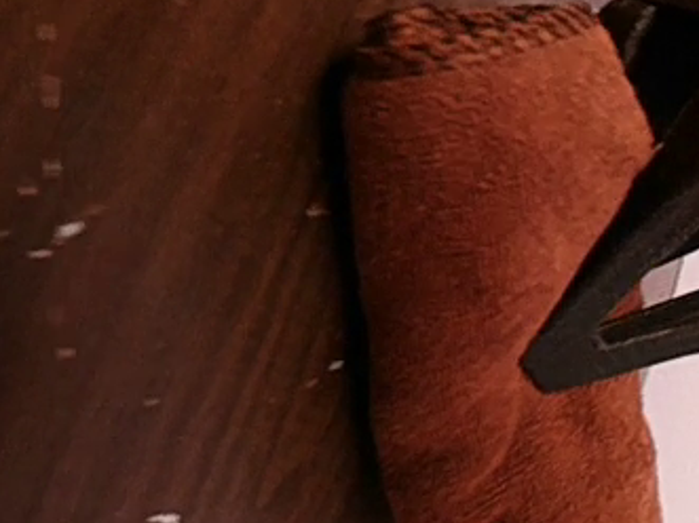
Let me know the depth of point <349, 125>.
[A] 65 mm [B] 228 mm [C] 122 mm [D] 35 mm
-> [C]
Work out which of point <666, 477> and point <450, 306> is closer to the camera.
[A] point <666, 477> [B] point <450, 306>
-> [B]
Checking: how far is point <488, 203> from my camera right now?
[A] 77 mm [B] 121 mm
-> [B]
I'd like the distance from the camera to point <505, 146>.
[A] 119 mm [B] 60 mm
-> [A]
